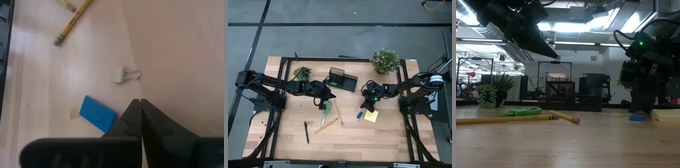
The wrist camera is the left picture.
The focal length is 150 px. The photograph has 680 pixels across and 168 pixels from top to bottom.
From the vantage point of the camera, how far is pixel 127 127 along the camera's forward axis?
6.8 cm

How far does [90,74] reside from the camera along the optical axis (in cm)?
16.8

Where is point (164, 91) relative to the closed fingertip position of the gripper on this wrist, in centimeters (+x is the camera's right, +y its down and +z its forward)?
(1.9, -1.3, 0.2)

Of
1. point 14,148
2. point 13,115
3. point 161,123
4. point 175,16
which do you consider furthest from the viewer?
point 13,115

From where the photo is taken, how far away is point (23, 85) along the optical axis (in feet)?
0.926

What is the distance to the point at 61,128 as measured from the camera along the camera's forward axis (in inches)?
7.18

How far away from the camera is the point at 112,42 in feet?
0.513

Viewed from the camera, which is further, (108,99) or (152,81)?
(108,99)

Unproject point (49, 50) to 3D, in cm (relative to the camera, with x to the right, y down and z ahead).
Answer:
(-9.5, -5.2, 24.4)

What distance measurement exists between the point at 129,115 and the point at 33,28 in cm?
30.5

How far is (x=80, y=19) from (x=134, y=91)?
5.27 inches

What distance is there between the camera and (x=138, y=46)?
5.28 inches

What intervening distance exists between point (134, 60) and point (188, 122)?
0.067 metres

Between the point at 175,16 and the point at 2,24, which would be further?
the point at 2,24

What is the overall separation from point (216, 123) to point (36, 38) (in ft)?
0.995

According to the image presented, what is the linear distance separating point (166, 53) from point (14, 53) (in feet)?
1.163

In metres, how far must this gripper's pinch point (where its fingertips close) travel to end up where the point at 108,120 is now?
0.036

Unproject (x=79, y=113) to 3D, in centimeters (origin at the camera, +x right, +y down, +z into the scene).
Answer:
(-3.5, 3.1, 16.8)

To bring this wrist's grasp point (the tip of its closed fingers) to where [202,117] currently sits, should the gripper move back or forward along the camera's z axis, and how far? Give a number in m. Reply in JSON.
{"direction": "back", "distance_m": 0.018}

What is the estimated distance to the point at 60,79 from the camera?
207 mm

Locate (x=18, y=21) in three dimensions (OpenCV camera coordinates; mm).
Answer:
(-223, -149, 383)

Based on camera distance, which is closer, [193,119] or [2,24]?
[193,119]

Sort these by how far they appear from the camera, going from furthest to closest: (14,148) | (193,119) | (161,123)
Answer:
1. (14,148)
2. (193,119)
3. (161,123)

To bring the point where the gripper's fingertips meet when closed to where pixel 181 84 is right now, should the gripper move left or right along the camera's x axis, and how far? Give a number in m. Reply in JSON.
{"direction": "right", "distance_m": 0.028}

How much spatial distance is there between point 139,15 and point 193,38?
5.7cm

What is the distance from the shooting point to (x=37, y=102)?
9.26 inches

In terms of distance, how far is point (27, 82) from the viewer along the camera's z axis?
0.274 meters
